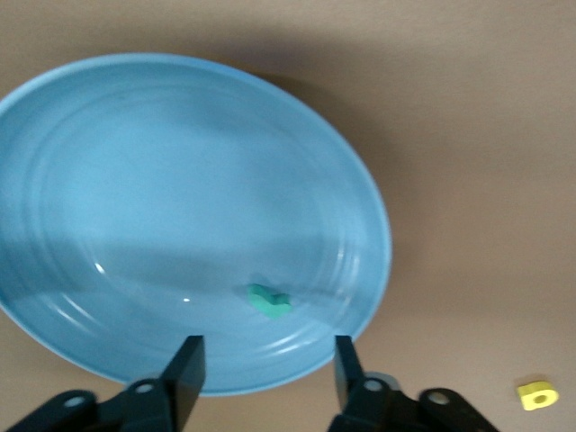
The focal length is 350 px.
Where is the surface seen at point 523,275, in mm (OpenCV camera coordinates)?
(142, 34, 211)

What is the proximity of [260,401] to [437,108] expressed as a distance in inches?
9.53

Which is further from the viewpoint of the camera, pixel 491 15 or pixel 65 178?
pixel 65 178

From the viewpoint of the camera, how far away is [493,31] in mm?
141

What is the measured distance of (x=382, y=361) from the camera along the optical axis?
0.250 metres

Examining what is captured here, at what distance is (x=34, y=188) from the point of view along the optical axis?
162 mm

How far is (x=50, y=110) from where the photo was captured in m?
0.138

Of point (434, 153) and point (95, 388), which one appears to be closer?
point (434, 153)

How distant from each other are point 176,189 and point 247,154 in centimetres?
4.0

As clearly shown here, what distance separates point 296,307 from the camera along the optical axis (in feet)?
0.686

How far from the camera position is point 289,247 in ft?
0.617

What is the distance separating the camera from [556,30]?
14.1 cm

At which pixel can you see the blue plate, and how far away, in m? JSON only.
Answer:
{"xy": [134, 180], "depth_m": 0.167}

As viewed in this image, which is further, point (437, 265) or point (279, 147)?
point (437, 265)

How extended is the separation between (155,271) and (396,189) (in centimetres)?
13.8

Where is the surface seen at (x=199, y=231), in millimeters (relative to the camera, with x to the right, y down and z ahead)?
(-48, 6, 183)

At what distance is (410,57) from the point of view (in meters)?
0.145

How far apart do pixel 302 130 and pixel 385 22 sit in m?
0.053
